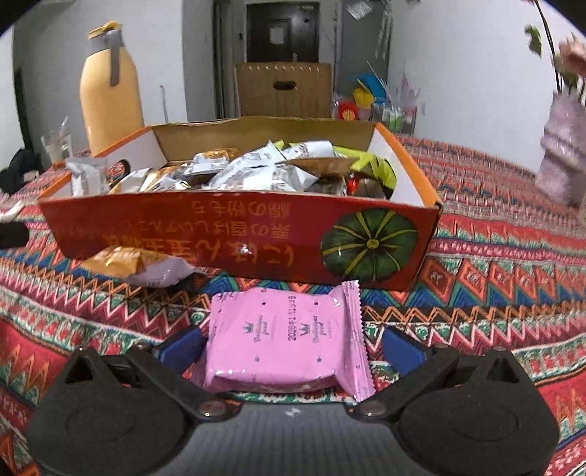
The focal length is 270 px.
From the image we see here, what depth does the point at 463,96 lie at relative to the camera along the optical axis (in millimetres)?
943

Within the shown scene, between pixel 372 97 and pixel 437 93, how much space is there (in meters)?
1.016

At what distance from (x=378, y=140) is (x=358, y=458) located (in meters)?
0.324

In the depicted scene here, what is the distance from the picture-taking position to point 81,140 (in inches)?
93.84

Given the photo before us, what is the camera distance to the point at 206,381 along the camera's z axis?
11.4 cm

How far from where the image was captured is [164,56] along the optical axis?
184.6 centimetres

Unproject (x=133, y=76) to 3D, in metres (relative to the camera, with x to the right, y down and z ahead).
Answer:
(-0.340, -0.398, 0.399)

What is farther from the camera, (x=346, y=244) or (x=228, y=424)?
(x=346, y=244)

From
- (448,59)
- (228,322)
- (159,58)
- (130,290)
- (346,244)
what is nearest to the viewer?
(228,322)

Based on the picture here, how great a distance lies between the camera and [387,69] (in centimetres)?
219.5

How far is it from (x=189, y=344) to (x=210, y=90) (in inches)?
138.98

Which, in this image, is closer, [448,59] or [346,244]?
[346,244]

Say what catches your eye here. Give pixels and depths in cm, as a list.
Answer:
- red snack box (234, 234): 16.4 cm
- pink snack packet (282, 340): 13.0 cm

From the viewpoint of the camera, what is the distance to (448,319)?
0.539 feet

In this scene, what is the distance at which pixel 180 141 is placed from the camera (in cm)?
34.5

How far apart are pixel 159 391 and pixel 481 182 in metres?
0.495

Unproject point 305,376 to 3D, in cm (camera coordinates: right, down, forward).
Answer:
(0.5, 5.1, 11.5)

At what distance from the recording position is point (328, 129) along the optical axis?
317 mm
